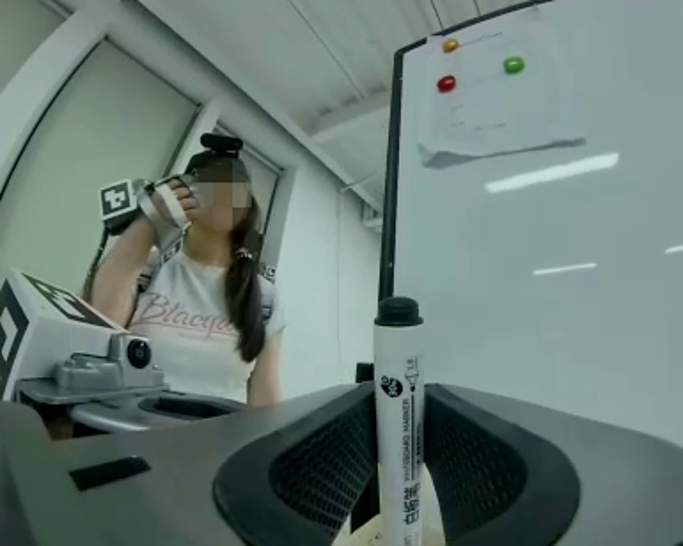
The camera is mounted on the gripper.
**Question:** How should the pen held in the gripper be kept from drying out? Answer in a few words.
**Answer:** Keep its cap pushed on firmly.

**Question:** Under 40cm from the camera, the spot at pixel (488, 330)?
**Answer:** yes

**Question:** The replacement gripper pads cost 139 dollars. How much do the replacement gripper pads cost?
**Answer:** The replacement gripper pads cost 139 dollars.

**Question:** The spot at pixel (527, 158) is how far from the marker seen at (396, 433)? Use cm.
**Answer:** 27.4cm

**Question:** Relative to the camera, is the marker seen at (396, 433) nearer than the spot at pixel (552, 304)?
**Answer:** yes

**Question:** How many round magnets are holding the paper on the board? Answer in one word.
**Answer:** Three

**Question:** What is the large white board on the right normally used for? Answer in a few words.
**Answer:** Writing and drawing notes.

